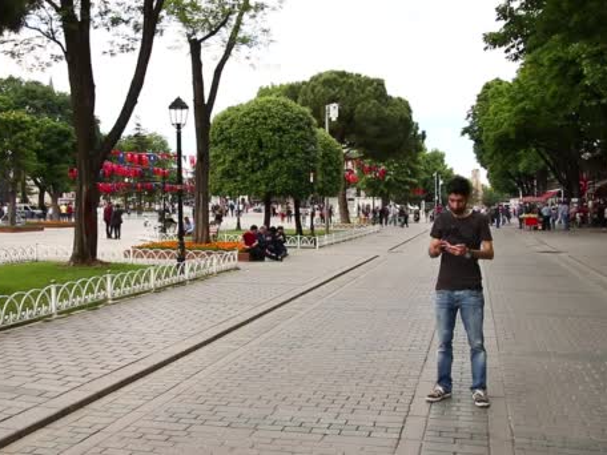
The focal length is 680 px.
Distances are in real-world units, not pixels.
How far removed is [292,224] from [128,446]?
48.4m

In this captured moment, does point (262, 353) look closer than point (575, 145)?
Yes

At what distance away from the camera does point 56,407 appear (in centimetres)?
545

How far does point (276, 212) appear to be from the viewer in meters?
76.8

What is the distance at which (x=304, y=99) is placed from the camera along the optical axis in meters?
47.2

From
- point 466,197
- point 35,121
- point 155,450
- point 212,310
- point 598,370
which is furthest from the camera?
point 35,121

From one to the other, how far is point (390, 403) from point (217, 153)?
23.6 m

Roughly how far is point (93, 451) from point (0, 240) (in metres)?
28.1

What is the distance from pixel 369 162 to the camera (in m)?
48.8

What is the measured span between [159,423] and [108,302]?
6.34m

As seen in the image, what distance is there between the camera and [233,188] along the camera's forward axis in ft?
91.9

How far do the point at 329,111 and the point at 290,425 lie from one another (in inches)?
1460

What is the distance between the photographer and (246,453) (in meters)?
4.58

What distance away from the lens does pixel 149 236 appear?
30.5 meters

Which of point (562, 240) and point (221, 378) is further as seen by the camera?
point (562, 240)

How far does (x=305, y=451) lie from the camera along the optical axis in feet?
15.1

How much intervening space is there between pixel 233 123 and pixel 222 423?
23.9 metres

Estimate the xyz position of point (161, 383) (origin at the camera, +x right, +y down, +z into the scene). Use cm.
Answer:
(-136, 150, 651)

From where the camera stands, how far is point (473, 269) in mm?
5710

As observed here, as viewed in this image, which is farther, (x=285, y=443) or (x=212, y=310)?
(x=212, y=310)

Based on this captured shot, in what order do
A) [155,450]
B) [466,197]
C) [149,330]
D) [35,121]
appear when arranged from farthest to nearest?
1. [35,121]
2. [149,330]
3. [466,197]
4. [155,450]

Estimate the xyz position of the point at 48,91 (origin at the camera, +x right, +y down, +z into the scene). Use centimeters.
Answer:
(-2609, -1397, 6917)

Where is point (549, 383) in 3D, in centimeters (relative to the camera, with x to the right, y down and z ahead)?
(228, 145, 644)
